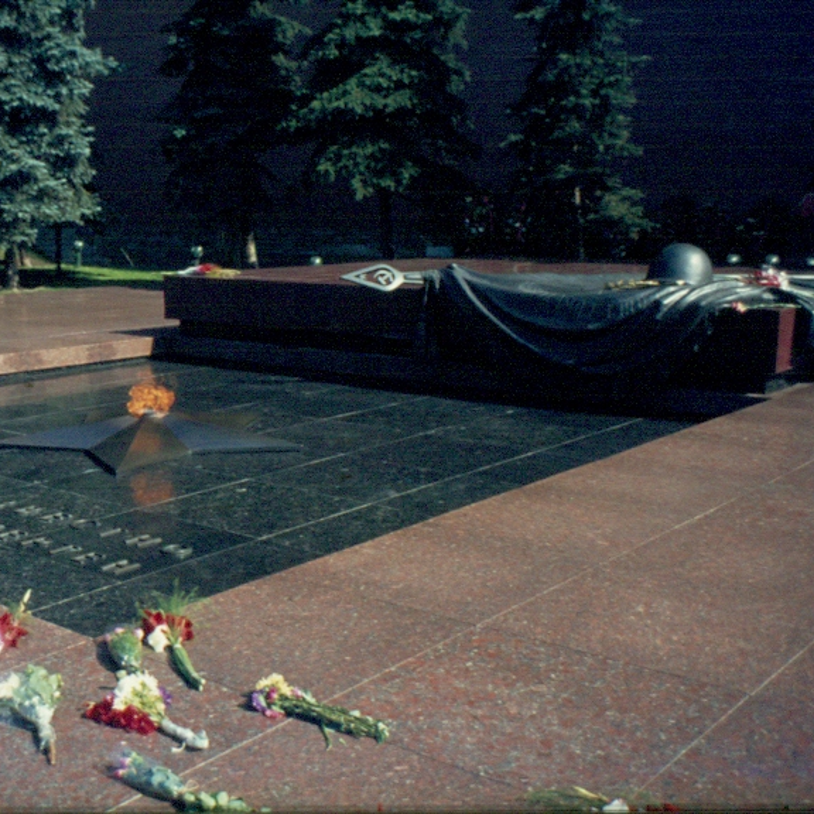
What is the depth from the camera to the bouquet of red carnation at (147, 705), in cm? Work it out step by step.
Edge pixels: (86, 707), (209, 742)
True size across the view ≈ 33.3 cm
Size in the image = √((209 − 86)² + (742 − 707)²) = 128 px
Focal length ≈ 1140 px
Distance from the camera = focal length × true size ÷ size in the image = 1140 × 33.3 ÷ 128 = 296.6 cm
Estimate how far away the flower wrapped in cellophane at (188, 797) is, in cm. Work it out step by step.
Edge pixels: (118, 752), (255, 813)
True size across the view ≈ 34.8 cm
Size in the image = √((255 − 118)² + (813 − 752)²) = 150 px
Distance from the camera = focal length × true size ÷ size in the image = 1140 × 34.8 ÷ 150 = 264.5 cm
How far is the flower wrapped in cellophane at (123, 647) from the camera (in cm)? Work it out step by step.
Edge pixels: (127, 627), (128, 672)
True size across the view ≈ 13.2 cm
Size in the image = √((128 − 127)² + (672 − 627)²) = 45 px
Distance from the camera = focal length × true size ÷ size in the image = 1140 × 13.2 ÷ 45 = 334.4 cm
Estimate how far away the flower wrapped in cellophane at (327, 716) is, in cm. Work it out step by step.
Edge pixels: (255, 684), (382, 742)
True size across the view ≈ 36.8 cm
Size in the image = √((382 − 255)² + (742 − 684)²) = 140 px
Distance from the camera = focal length × true size ÷ size in the image = 1140 × 36.8 ÷ 140 = 299.7 cm
